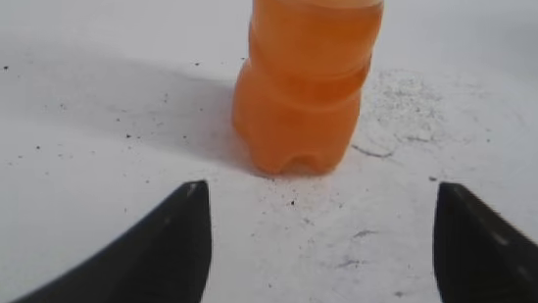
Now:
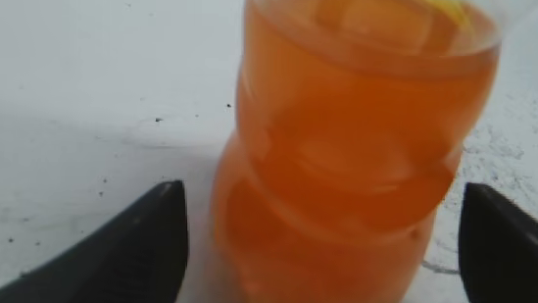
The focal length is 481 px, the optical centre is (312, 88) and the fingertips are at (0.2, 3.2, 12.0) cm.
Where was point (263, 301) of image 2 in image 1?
[261, 150]
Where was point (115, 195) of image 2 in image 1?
[173, 102]
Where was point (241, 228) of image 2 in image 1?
[249, 108]
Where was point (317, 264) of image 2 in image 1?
[289, 122]
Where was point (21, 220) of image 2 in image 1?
[121, 111]
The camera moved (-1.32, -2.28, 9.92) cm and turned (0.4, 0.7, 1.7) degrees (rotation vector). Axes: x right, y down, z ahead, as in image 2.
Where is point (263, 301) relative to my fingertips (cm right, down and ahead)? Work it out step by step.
Same point in image 1: (261, 150)
Lens distortion: small
Corrected for the turn = (261, 150) rotated by (-0.4, -0.7, -1.7) degrees = (257, 155)
Parallax in y = 155 - 301 = -146 px
Pixels from centre = 155 - 88 = 67 px
Depth = (focal length * move down - pixels from centre * move ahead) / parallax = (481 * (-2.28) - 67 * 9.92) / (-146) = (-1096.68 - 664.64) / (-146) = -1761.32 / (-146) = 12.1 cm
Right of the camera = (x - centre x) * depth / focal length = (263 - 312) * 12.1 / 481 = -1.2 cm
Down from the camera = (y - centre y) * depth / focal length = (301 - 88) * 12.1 / 481 = 5.4 cm
From the fingertips = (right, down, depth) - fingertips = (-1.2, 5.4, 12.1) - (0.2, 3.2, 12.0) = (-1.4, 2.2, 0.1) cm
Would closing now pinch that exact spot? no
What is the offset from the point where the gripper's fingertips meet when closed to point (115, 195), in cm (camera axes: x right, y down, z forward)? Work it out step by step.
Same point in image 1: (173, 102)
Lens distortion: small
Corrected for the turn = (173, 102) rotated by (-0.4, -0.7, -1.7) degrees = (167, 110)
Parallax in y = 110 - 195 = -85 px
Pixels from centre = 110 - 88 = 22 px
Depth = (focal length * move down - pixels from centre * move ahead) / parallax = (481 * (-2.28) - 22 * 9.92) / (-85) = (-1096.68 - 218.24) / (-85) = -1314.92 / (-85) = 15.5 cm
Right of the camera = (x - centre x) * depth / focal length = (115 - 312) * 15.5 / 481 = -6.3 cm
Down from the camera = (y - centre y) * depth / focal length = (195 - 88) * 15.5 / 481 = 3.4 cm
From the fingertips = (right, down, depth) - fingertips = (-6.3, 3.4, 15.5) - (0.2, 3.2, 12.0) = (-6.5, 0.2, 3.5) cm
Would closing now pinch that exact spot? no
